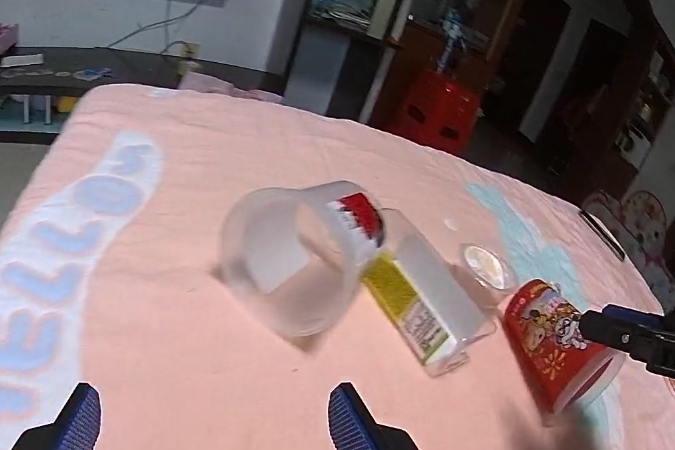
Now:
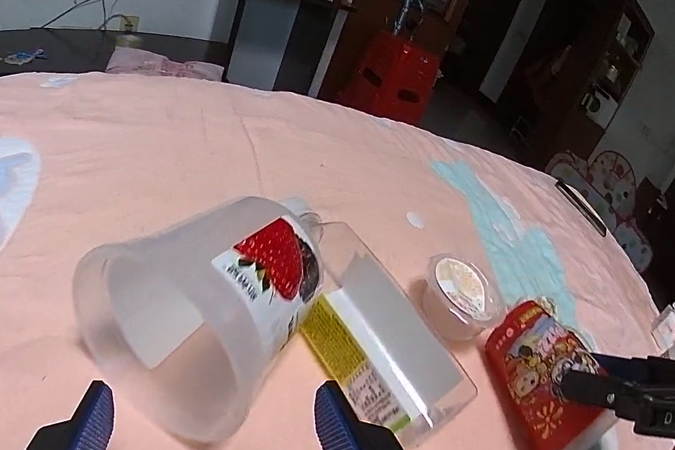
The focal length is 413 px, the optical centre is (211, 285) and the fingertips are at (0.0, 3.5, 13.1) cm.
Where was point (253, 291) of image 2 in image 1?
[352, 224]
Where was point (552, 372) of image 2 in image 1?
[555, 327]
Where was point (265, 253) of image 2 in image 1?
[355, 209]
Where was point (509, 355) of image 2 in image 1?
[522, 318]
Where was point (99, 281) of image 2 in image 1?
[244, 221]
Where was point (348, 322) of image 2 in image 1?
[403, 272]
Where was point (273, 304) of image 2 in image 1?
[363, 237]
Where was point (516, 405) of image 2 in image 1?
[528, 357]
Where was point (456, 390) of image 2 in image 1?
[483, 328]
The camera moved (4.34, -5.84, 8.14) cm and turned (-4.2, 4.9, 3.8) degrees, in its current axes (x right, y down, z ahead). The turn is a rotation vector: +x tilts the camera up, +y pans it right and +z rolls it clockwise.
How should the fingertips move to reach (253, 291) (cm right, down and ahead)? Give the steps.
Same point in image 1: (352, 224)
Lens distortion: small
With the camera's turn undone = (352, 224) rotated by (4.2, -4.9, -3.8) degrees = (310, 187)
Parallax in y = 187 − 291 = -104 px
Pixels from centre = 187 − 285 = -98 px
Depth = (focal length × move down − pixels from centre × move ahead) / parallax = (413 × (-5.84) − (-98) × 8.14) / (-104) = (-2411.92 − (-797.72)) / (-104) = -1614.2 / (-104) = 15.5 cm
Right of the camera = (x − centre x) × depth / focal length = (253 − 211) × 15.5 / 413 = 1.6 cm
Down from the camera = (y − centre y) × depth / focal length = (291 − 285) × 15.5 / 413 = 0.2 cm
From the fingertips = (right, down, depth) − fingertips = (1.6, 0.2, 15.5) − (0.0, 3.5, 13.1) = (1.6, -3.3, 2.4) cm
Is that point where the fingertips would close? no
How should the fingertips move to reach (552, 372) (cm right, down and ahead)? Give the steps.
Same point in image 1: (555, 327)
Lens distortion: too large to triangulate
Depth ≈ 19.2 cm
Right of the camera ≈ 21.9 cm
Down from the camera ≈ 5.6 cm
From the fingertips = (right, down, depth) − fingertips = (21.9, 5.6, 19.2) − (0.0, 3.5, 13.1) = (21.9, 2.1, 6.1) cm
Is that point where the fingertips would close? no
